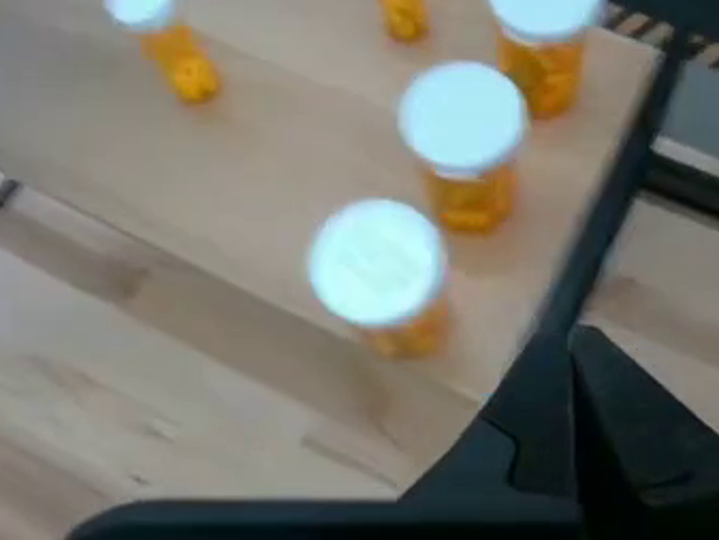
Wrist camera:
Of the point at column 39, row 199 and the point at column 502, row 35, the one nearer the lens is the point at column 502, row 35.
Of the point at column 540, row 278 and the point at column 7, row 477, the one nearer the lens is the point at column 540, row 278.
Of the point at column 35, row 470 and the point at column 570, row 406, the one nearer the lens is the point at column 570, row 406.
